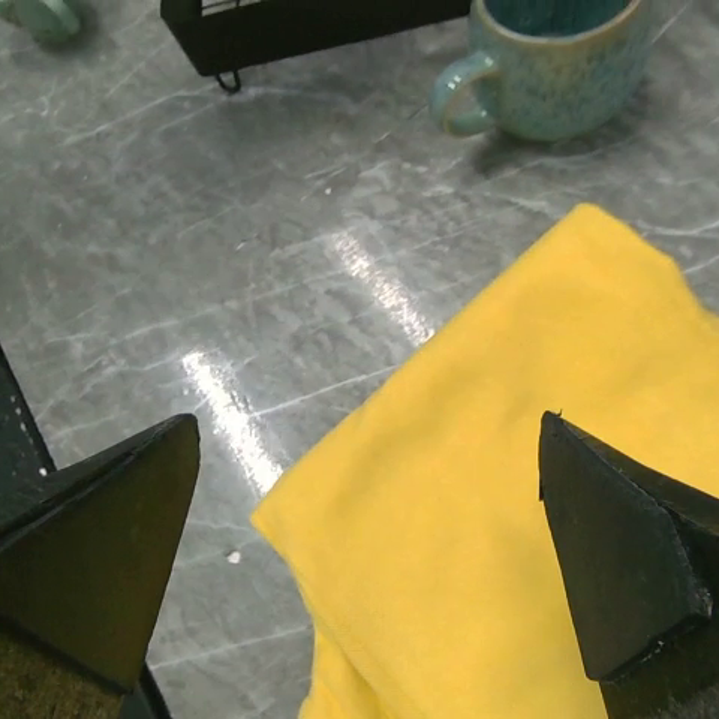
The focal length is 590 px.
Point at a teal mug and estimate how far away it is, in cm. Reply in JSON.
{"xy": [547, 62], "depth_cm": 31.2}
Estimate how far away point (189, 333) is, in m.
0.393
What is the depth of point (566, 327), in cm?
30.4
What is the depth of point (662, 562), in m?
0.080
